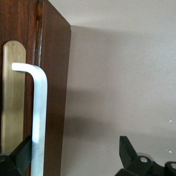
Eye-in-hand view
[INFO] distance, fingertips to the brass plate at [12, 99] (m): 0.085
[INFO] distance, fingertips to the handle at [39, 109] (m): 0.063
